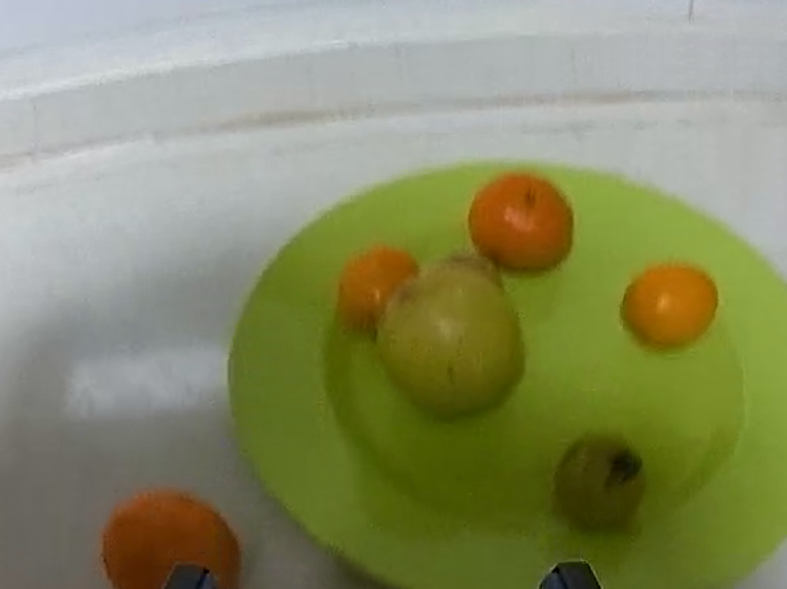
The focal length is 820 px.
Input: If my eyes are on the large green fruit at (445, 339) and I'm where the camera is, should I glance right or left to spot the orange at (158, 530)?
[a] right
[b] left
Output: [b] left
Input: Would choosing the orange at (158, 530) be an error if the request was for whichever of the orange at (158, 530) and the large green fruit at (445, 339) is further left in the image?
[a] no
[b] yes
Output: [a] no
